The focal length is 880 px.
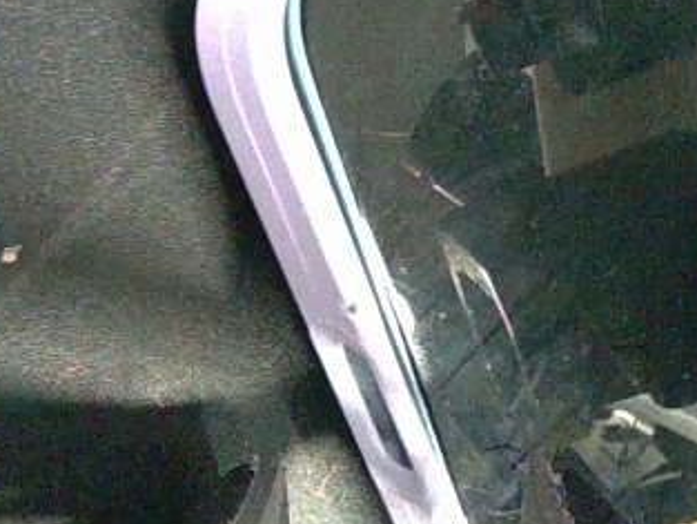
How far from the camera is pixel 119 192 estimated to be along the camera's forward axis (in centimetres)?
8.4

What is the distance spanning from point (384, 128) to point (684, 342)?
2.73 inches

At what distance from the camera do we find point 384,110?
84 mm

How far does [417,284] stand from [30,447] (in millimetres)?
41

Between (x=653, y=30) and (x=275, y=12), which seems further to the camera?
(x=653, y=30)

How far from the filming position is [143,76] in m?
0.084

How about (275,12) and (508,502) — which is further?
(508,502)

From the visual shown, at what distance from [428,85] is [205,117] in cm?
2.3

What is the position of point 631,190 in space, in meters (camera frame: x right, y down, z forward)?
(0.038, -0.009, 0.114)

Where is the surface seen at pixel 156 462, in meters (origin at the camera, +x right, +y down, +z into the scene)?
(-0.020, 0.020, 0.092)

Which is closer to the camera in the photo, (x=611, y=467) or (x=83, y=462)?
(x=83, y=462)

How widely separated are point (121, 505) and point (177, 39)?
0.153ft

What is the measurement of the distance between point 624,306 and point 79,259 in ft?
0.238

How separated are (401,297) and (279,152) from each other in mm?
21

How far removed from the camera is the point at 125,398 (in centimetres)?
8.9

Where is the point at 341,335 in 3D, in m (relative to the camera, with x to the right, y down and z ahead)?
(-0.001, 0.008, 0.094)

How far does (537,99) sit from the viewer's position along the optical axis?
99 millimetres

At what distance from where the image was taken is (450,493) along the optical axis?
0.103 meters

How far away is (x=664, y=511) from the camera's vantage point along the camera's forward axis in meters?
0.134

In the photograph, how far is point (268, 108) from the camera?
3.09 inches

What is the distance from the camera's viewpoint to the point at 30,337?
81 mm
